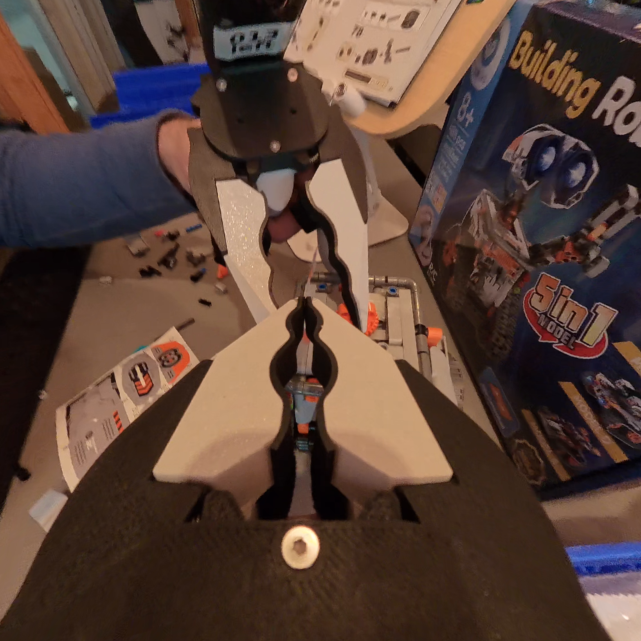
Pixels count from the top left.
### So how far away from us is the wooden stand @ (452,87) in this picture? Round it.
The wooden stand @ (452,87) has a depth from the camera of 25 cm.

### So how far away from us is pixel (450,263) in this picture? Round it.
Pixel (450,263) has a depth from the camera of 33 cm.

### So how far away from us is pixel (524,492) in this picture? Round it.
Pixel (524,492) has a depth from the camera of 6 cm.

